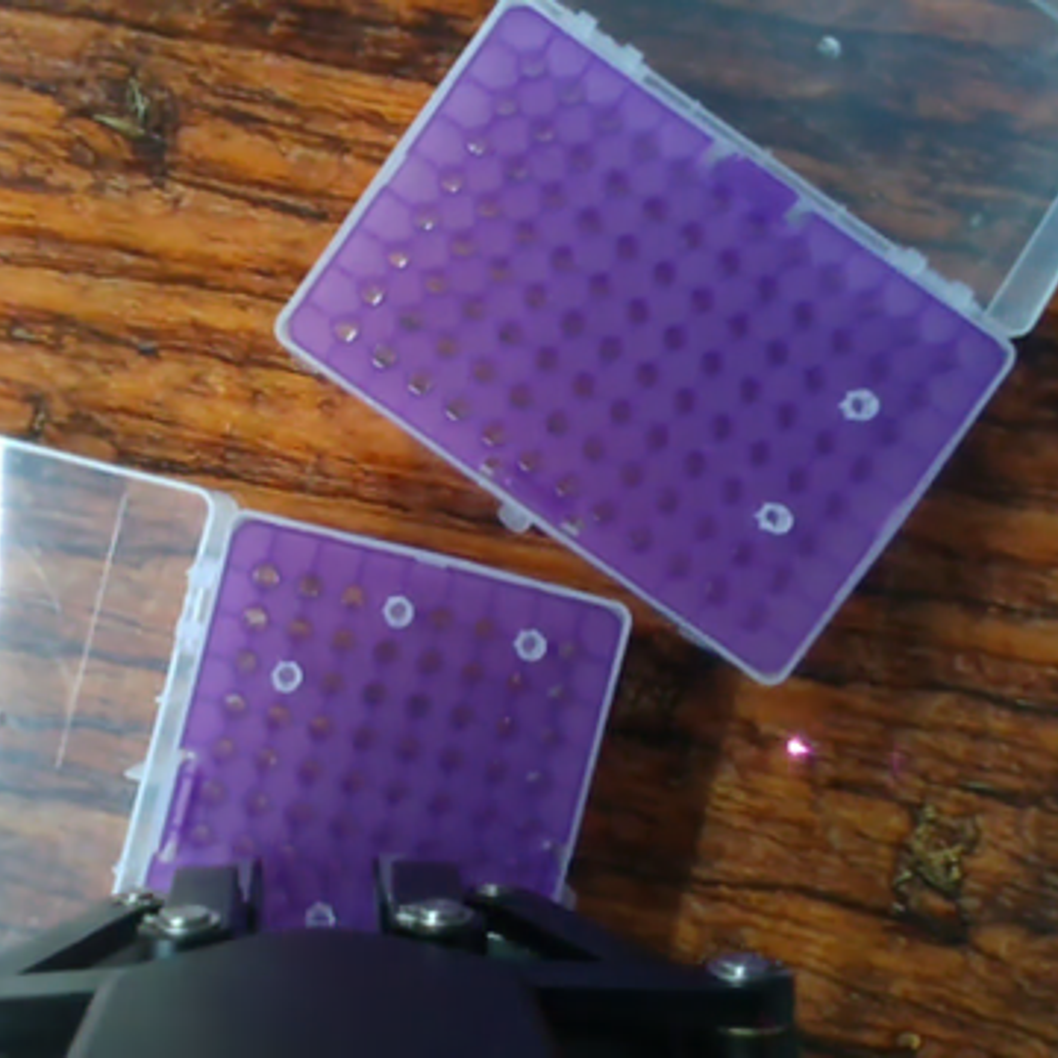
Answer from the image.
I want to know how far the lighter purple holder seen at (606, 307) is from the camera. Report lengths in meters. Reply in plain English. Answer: The estimated depth of the lighter purple holder seen at (606, 307) from the camera is 0.259m.
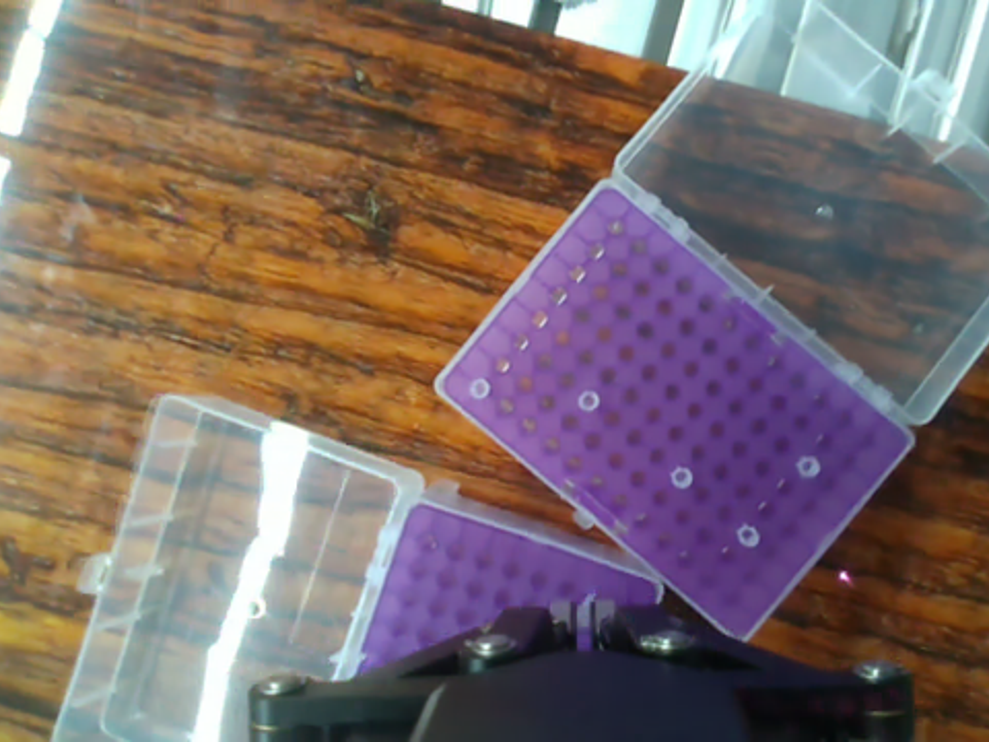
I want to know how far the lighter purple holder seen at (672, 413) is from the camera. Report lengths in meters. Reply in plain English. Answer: The estimated depth of the lighter purple holder seen at (672, 413) from the camera is 0.278m.
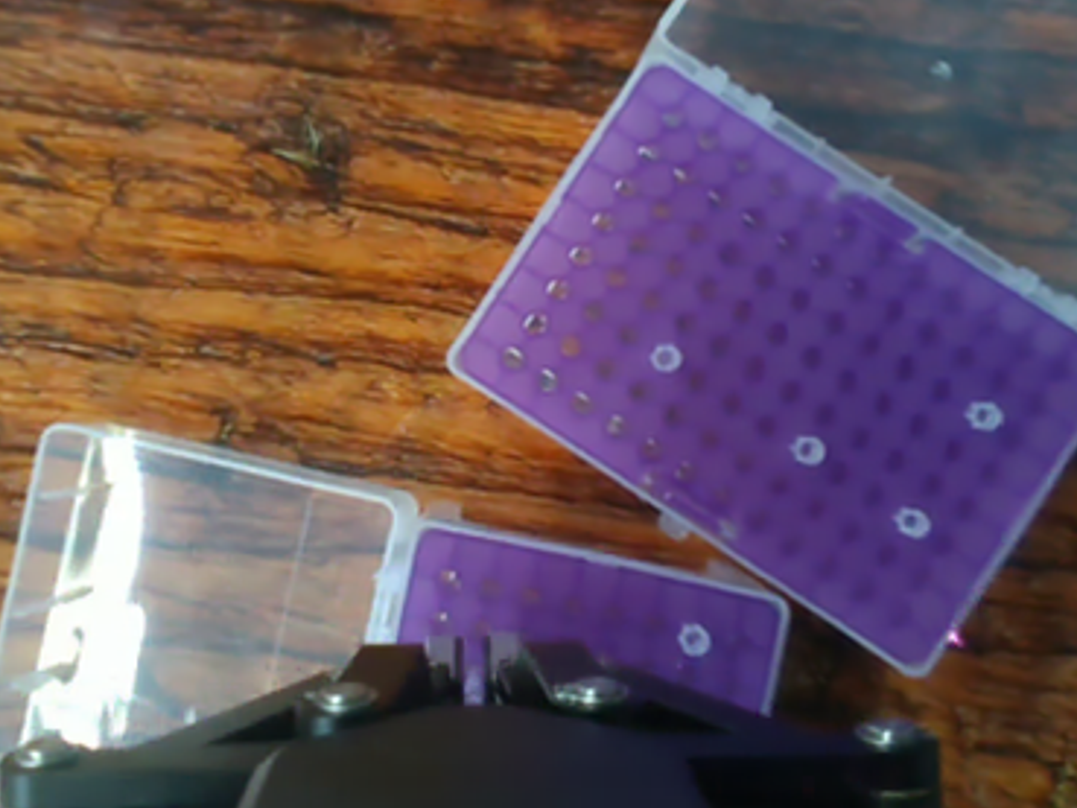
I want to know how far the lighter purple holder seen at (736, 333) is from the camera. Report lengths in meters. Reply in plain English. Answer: The estimated depth of the lighter purple holder seen at (736, 333) from the camera is 0.282m.
